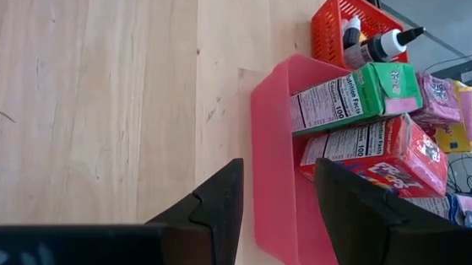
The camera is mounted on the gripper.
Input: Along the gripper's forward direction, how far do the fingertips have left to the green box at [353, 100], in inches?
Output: roughly 4.5in
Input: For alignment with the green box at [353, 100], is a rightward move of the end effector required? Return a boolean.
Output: true
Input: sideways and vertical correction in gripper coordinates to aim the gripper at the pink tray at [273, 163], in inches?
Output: right by 0.3in; down by 2.4in
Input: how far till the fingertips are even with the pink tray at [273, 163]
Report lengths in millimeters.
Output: roughly 115mm
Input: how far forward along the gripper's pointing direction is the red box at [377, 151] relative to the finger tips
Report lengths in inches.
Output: roughly 4.1in
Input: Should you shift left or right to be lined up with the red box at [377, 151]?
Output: right
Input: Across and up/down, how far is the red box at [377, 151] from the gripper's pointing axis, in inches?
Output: right by 3.6in; down by 1.8in
